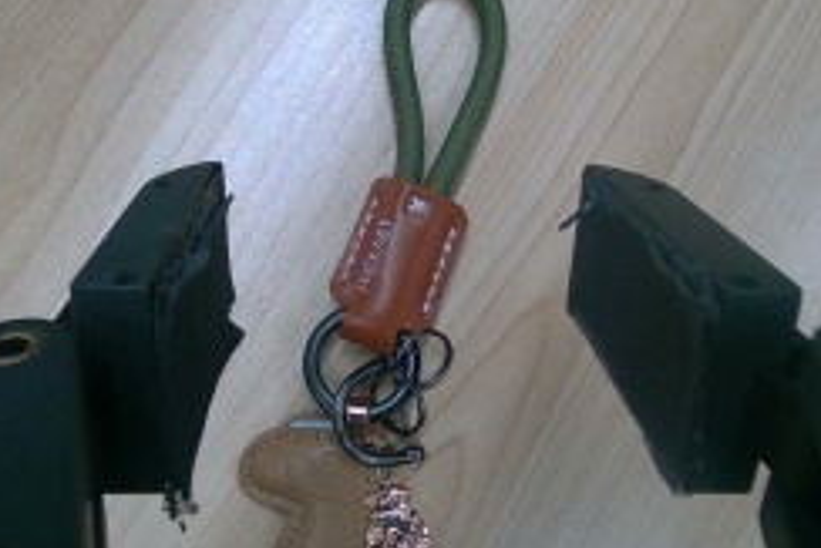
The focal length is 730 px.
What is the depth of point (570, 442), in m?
0.177
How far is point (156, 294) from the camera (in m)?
0.081
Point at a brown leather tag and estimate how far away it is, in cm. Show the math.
Location: (408, 233)
Edges: (365, 343), (427, 190)
Size in the image = sqrt((427 - 365)^2 + (343 - 190)^2) = 165 px
Physical size ≈ 3.9 cm
Depth = focal length * physical size / size in the image = 730 * 3.9 / 165 = 17.3 cm
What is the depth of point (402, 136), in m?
0.185
